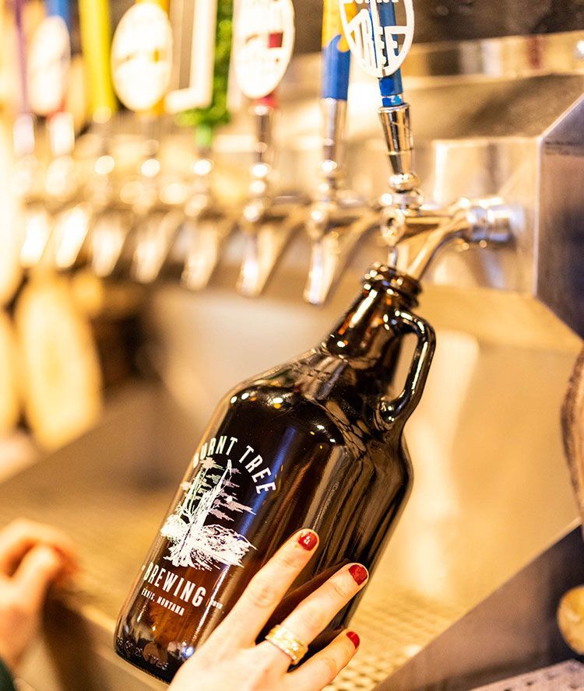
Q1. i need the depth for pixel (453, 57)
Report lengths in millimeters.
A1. The depth is 874 mm.

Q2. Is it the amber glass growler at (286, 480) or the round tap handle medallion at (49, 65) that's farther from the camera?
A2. Farther: the round tap handle medallion

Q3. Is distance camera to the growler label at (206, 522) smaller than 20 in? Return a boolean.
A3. False

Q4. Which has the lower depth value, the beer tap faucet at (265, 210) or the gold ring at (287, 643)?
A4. Going with the gold ring.

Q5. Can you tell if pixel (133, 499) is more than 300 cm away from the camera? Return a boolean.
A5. False

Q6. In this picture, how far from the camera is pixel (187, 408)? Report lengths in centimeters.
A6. 121.8 cm or so.

